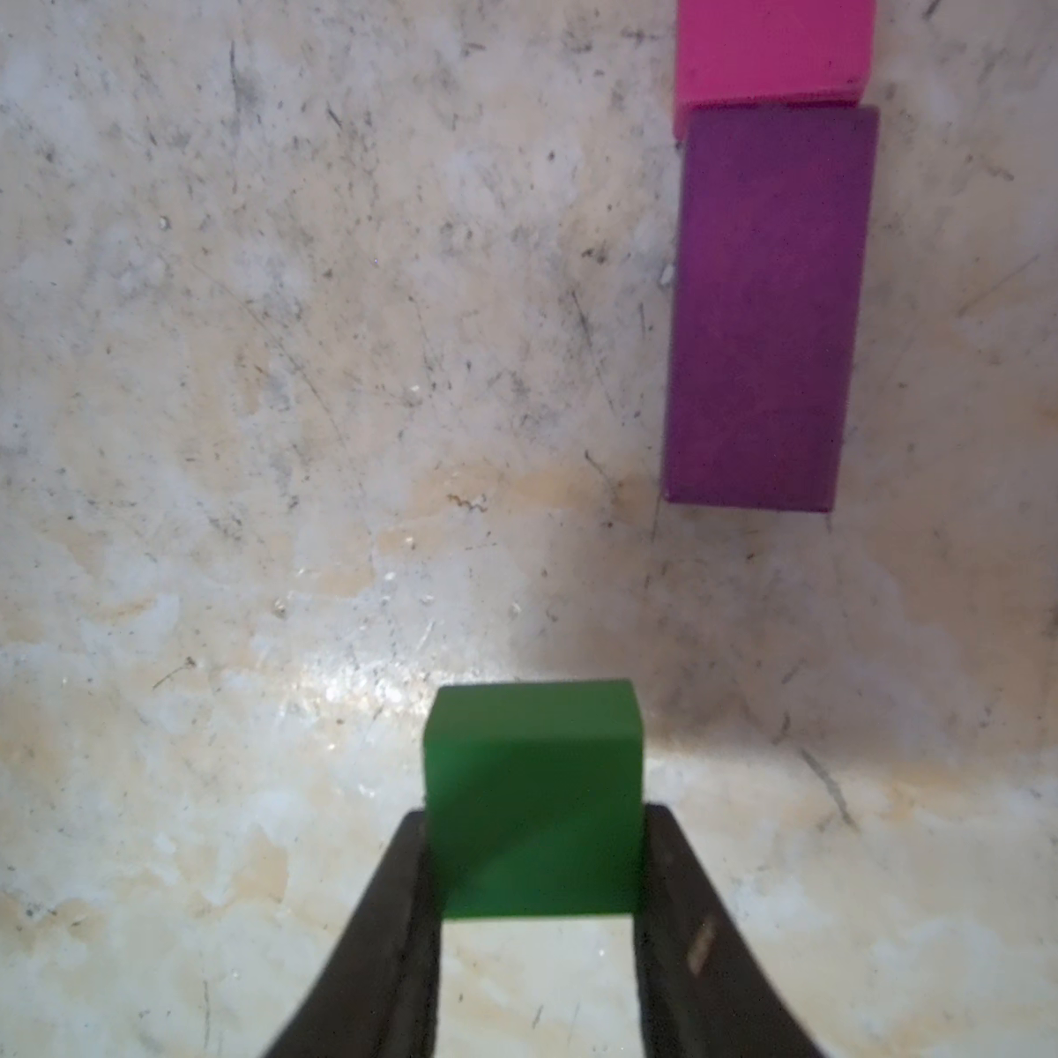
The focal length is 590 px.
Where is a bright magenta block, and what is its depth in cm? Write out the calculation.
Location: (775, 56)
Edge pixels: (675, 70), (869, 70)
Size in the image = 869 - 675 = 194 px
True size: about 2.9 cm
Depth = focal length * true size / size in the image = 590 * 2.9 / 194 = 8.8 cm
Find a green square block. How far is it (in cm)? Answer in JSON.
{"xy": [531, 760], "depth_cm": 8.3}
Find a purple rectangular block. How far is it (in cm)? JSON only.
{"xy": [764, 311], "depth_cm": 9.9}
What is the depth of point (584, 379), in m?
0.12
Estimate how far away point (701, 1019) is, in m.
0.06
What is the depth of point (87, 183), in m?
0.13
